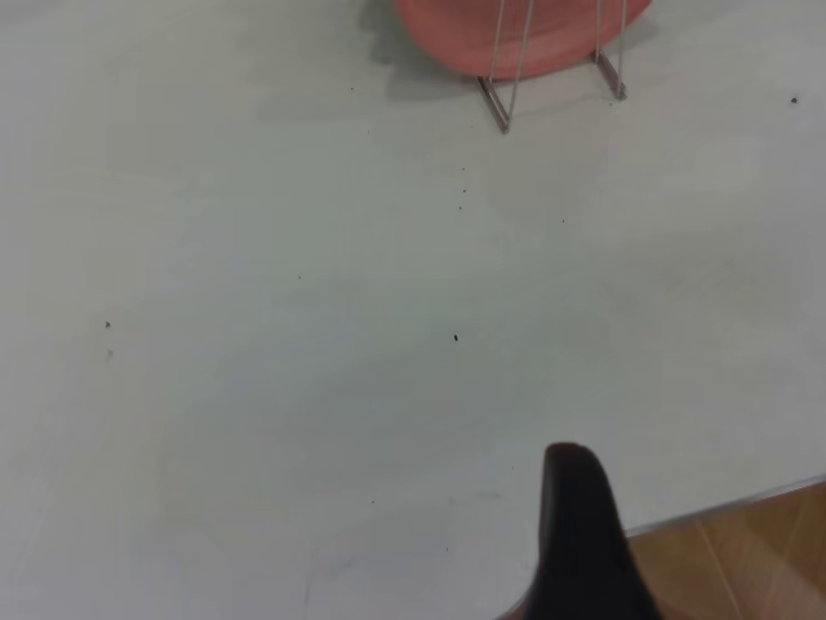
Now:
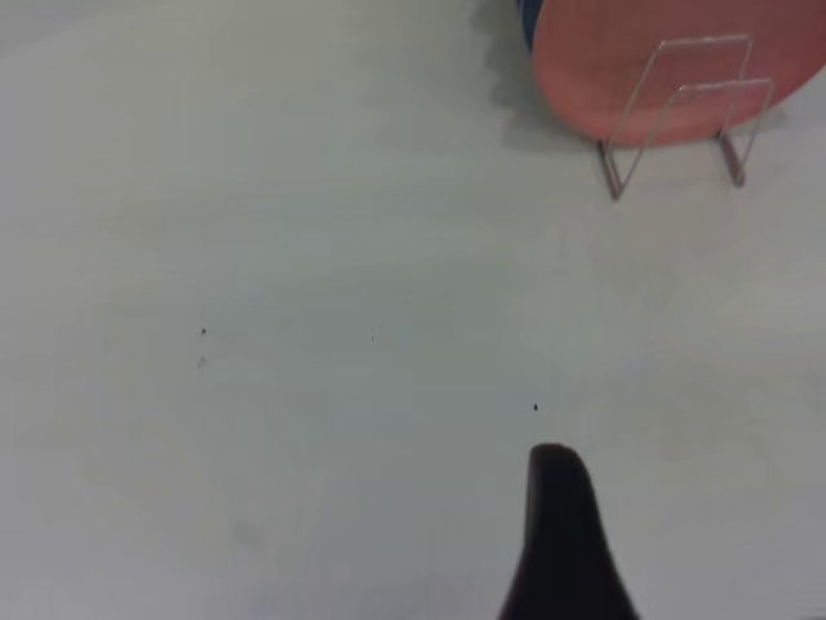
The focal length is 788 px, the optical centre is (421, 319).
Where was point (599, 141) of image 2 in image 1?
[480, 79]
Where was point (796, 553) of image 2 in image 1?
[732, 427]
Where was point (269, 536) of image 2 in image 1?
[203, 509]
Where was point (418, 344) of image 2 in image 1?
[331, 297]
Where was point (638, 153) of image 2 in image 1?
[515, 84]
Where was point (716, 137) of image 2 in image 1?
[593, 58]
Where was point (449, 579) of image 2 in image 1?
[394, 515]
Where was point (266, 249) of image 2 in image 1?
[164, 234]
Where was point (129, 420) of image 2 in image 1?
[43, 421]
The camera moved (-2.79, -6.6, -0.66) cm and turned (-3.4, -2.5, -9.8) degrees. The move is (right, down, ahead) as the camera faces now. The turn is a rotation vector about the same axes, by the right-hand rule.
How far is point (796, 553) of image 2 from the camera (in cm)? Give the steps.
Match in image 1: (732, 427)
Lens distortion: small
Corrected for the turn = (732, 427) rotated by (3.4, 2.5, 9.8) degrees = (750, 436)
Parallax in y = 436 - 553 = -117 px
Pixels from centre = 436 - 319 = 117 px
Depth = (focal length × move down - pixels from centre × move ahead) / parallax = (788 × (-6.6) - 117 × (-0.66)) / (-117) = (-5200.8 - (-77.22)) / (-117) = -5123.58 / (-117) = 43.8 cm
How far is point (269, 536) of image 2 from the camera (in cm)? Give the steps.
Match in image 1: (203, 509)
Lens distortion: small
Corrected for the turn = (203, 509) rotated by (3.4, 2.5, 9.8) degrees = (217, 423)
Parallax in y = 423 - 536 = -113 px
Pixels from centre = 423 - 319 = 104 px
Depth = (focal length × move down - pixels from centre × move ahead) / parallax = (788 × (-6.6) - 104 × (-0.66)) / (-113) = (-5200.8 - (-68.64)) / (-113) = -5132.16 / (-113) = 45.4 cm
